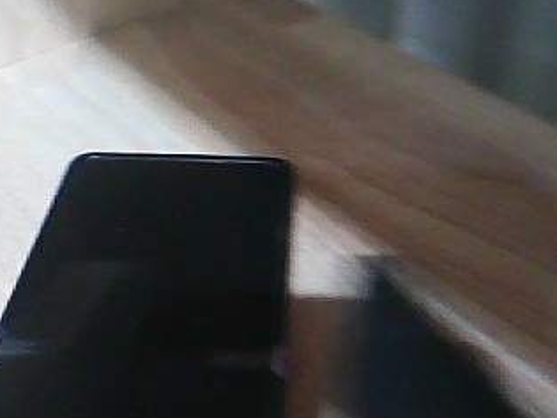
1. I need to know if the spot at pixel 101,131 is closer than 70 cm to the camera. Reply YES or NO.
YES.
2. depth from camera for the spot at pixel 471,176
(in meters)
0.309 m.
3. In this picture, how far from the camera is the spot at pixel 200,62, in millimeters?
372 mm.
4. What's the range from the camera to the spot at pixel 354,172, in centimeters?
30.9 cm.
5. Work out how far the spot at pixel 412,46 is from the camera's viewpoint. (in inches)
15.4 in.
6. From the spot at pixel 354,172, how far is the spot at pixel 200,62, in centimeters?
10.0 cm.
